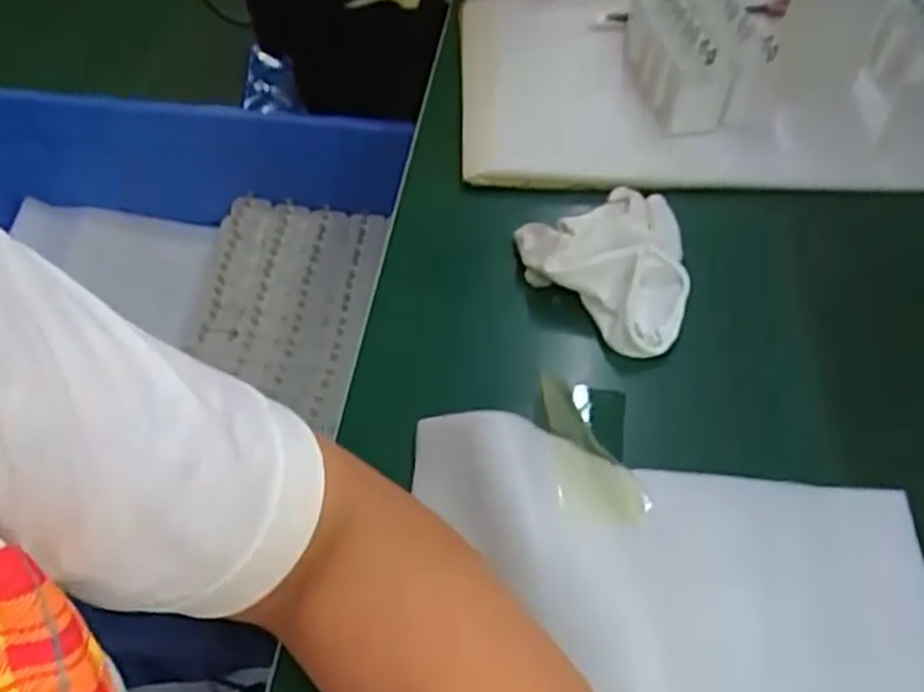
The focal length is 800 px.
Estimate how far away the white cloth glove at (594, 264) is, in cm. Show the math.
Edge pixels: (524, 276), (689, 276)
Actual size ≈ 10.5 cm
Apparent size = 689 − 524 = 165 px
Depth = focal length × actual size / apparent size = 800 × 10.5 / 165 = 50.9 cm
